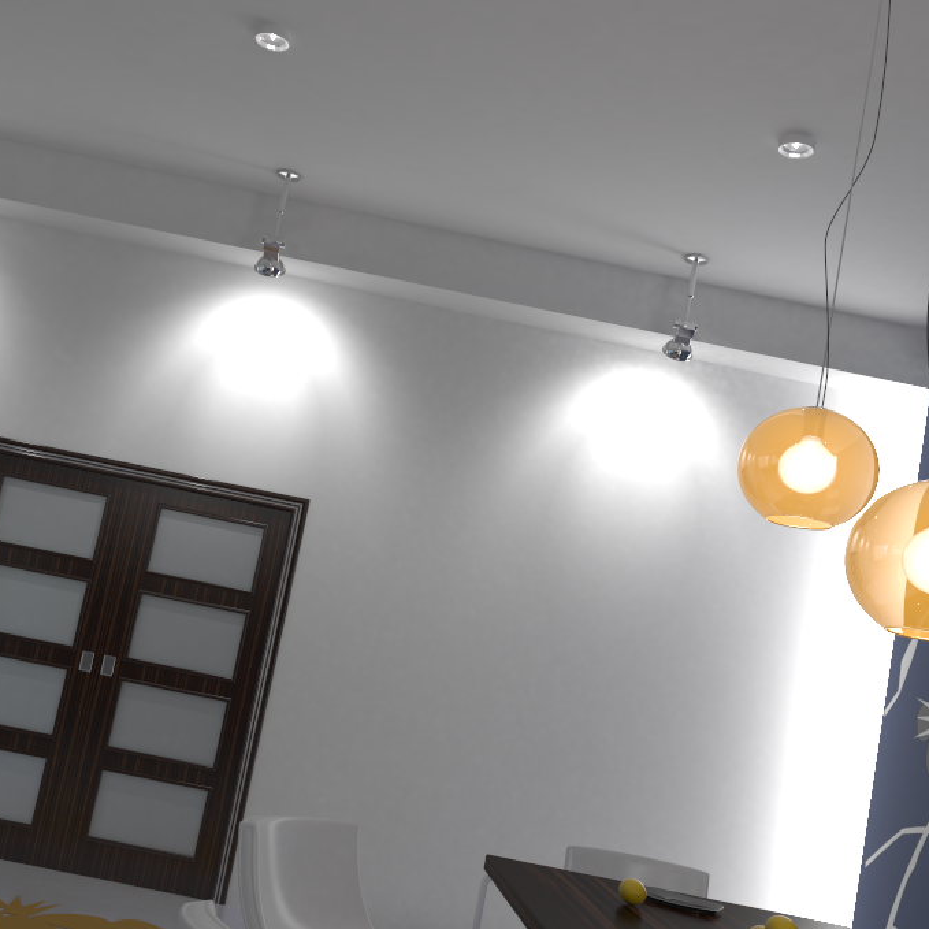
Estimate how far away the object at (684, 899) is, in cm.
343.2
